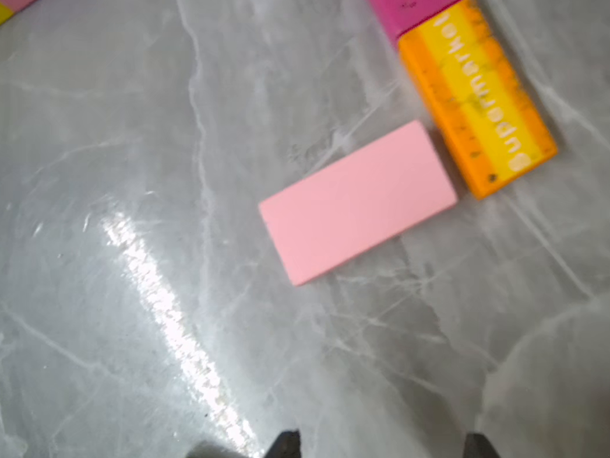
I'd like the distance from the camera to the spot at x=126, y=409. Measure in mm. approximately 158 mm
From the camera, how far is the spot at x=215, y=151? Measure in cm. approximately 15.6 cm
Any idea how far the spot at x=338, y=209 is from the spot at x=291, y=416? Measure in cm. approximately 7.1 cm
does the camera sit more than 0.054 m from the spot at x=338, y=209 yep
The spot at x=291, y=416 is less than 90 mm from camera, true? nope
